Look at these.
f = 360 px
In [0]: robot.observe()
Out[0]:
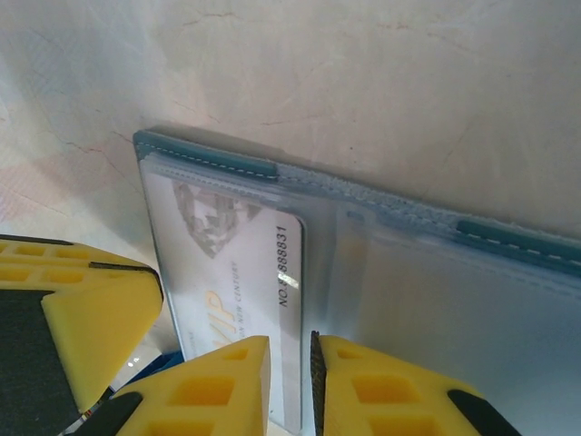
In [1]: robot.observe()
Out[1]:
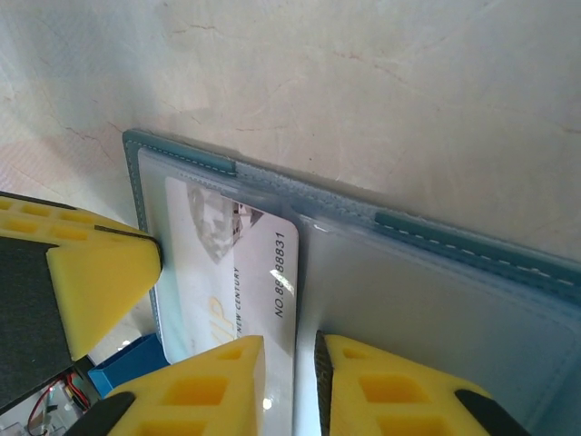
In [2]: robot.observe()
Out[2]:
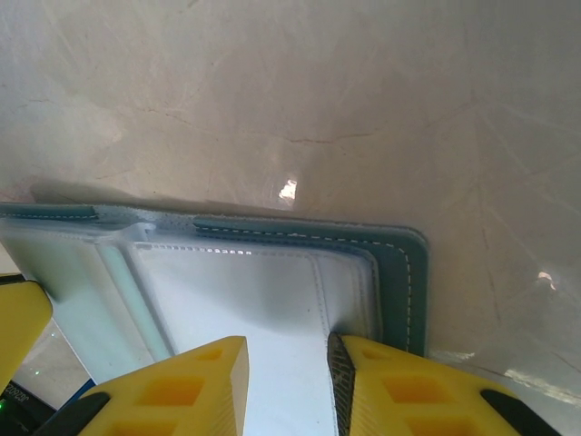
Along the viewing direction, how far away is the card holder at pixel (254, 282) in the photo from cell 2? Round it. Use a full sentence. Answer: Measured from the camera, the card holder at pixel (254, 282) in the photo from cell 2 is 9 centimetres away.
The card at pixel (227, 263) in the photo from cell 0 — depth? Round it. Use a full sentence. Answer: The camera is separated from the card at pixel (227, 263) in the photo from cell 0 by 10 centimetres.
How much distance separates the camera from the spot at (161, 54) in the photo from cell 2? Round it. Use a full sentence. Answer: Along the camera's viewing axis, the spot at (161, 54) in the photo from cell 2 is 8 centimetres out.
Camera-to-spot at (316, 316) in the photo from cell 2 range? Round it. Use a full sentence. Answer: Relative to the camera, the spot at (316, 316) in the photo from cell 2 sits at a depth of 9 centimetres.
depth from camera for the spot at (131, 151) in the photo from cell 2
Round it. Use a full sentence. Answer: Looking through the camera, the spot at (131, 151) in the photo from cell 2 is about 10 centimetres away.
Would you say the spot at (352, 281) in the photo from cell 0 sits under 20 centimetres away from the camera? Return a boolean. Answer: True
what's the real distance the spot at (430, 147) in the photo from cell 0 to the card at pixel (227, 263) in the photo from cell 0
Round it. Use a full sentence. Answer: The distance from the spot at (430, 147) in the photo from cell 0 to the card at pixel (227, 263) in the photo from cell 0 is 6 centimetres.
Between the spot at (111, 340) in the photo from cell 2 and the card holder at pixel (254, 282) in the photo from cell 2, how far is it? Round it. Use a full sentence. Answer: The spot at (111, 340) in the photo from cell 2 lies at a distance from the card holder at pixel (254, 282) in the photo from cell 2 of about 9 centimetres.
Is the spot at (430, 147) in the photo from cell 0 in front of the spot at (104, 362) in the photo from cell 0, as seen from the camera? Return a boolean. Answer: True
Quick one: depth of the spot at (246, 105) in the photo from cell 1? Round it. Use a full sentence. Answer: The spot at (246, 105) in the photo from cell 1 has a depth from the camera of 9 centimetres.
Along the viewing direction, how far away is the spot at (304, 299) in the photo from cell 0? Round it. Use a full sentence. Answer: The spot at (304, 299) in the photo from cell 0 lies at roughly 9 centimetres from the camera.
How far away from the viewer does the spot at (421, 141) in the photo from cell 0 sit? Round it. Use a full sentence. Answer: The distance between the camera and the spot at (421, 141) in the photo from cell 0 comes out to 7 centimetres.
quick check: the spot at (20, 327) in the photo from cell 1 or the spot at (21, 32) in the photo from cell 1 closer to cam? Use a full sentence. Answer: For the spot at (20, 327) in the photo from cell 1 versus the spot at (21, 32) in the photo from cell 1, closer to the camera is the spot at (20, 327) in the photo from cell 1.
